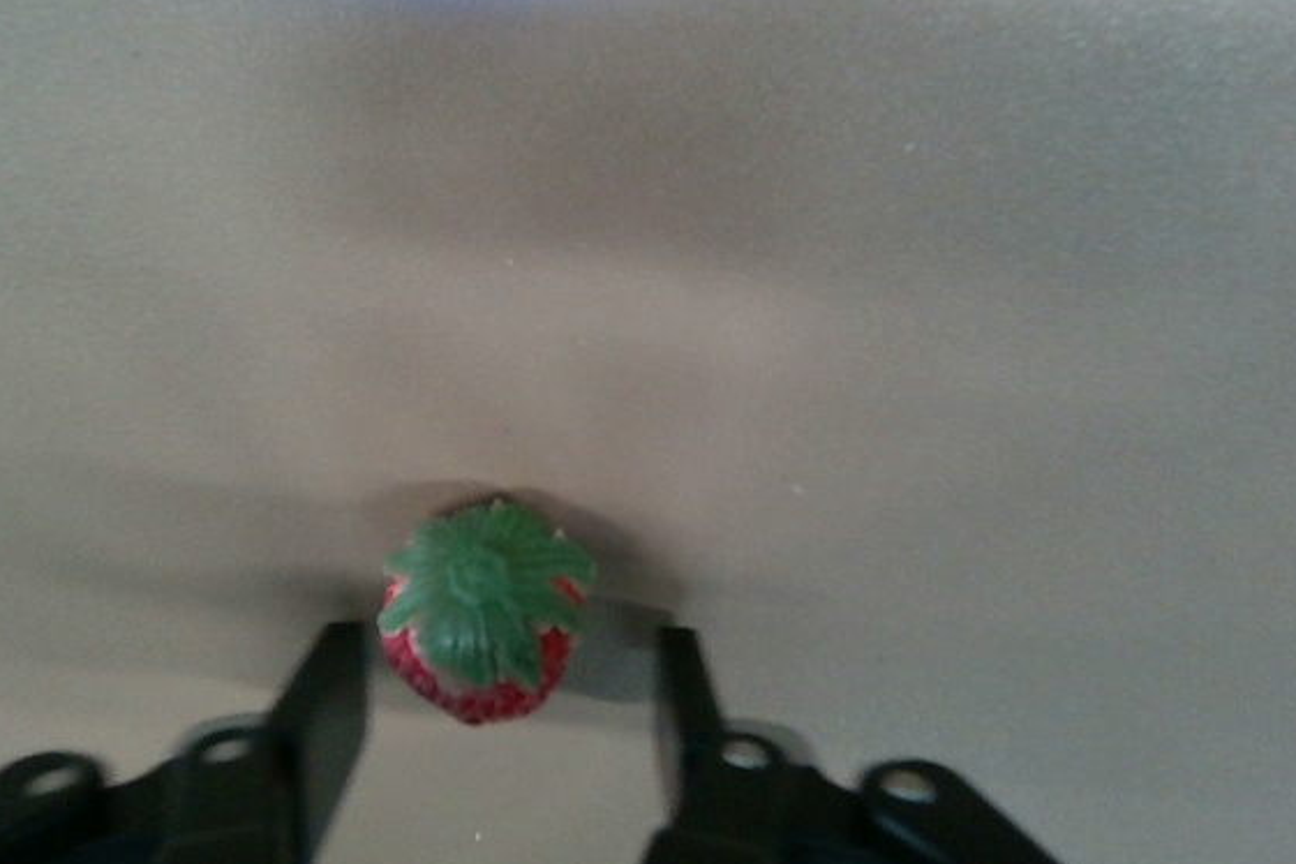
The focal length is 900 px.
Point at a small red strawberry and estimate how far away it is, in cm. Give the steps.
Position in the image: (479, 622)
Endpoints: (416, 691), (551, 527)
Span in the image = √((551 - 416)² + (691 - 527)²) = 212 px
Actual span ≈ 3.1 cm
Depth = focal length · actual span / span in the image = 900 · 3.1 / 212 = 13.2 cm
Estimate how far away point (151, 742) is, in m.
0.169
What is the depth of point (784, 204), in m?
0.126
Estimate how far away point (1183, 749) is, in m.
0.166
